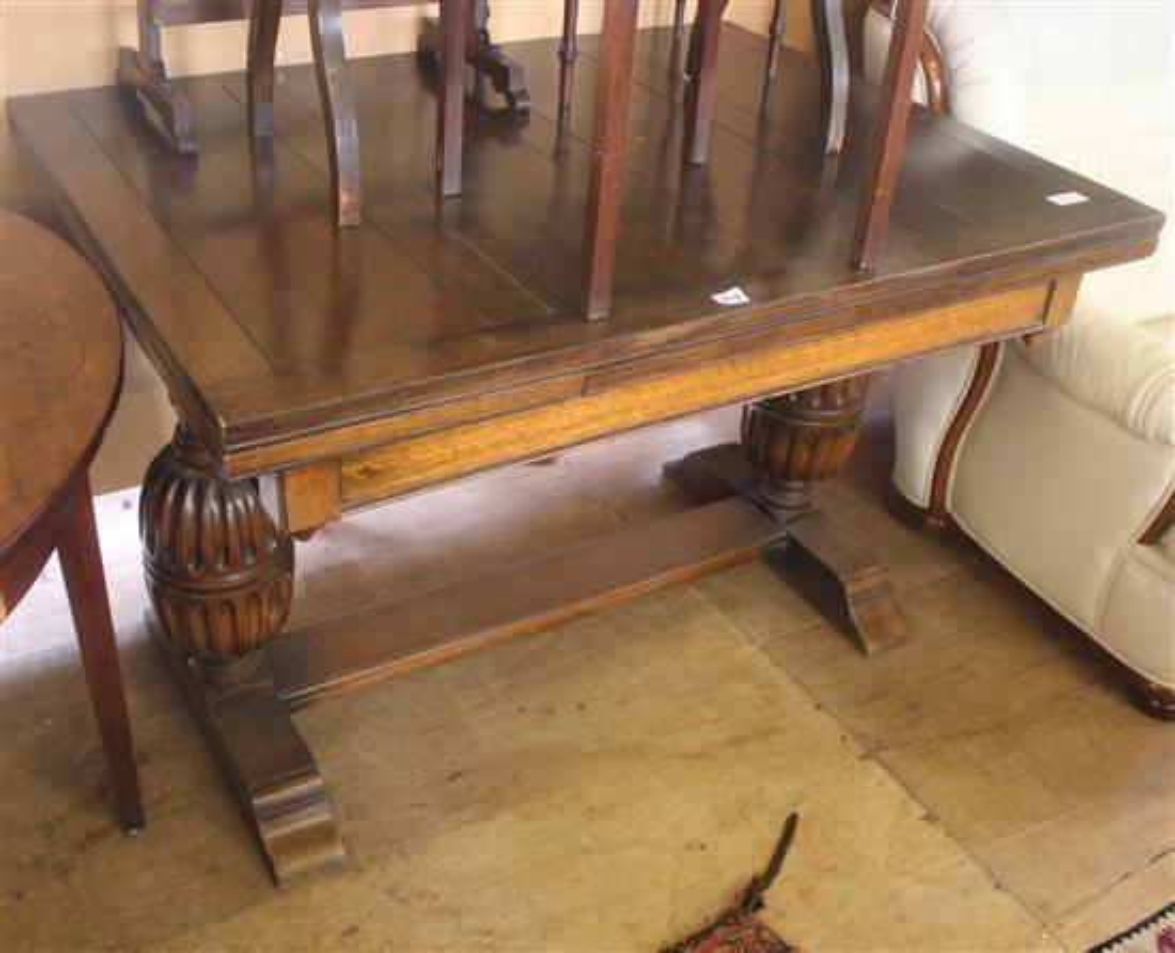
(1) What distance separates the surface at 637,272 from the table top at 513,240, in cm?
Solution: 15 centimeters.
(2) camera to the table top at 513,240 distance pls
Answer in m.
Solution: 2.32 meters.
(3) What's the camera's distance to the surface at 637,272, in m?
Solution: 2.27 meters.
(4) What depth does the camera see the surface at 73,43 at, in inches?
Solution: 104 inches.
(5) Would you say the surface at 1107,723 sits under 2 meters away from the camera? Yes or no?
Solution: No.
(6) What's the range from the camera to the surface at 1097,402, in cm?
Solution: 282 centimeters.
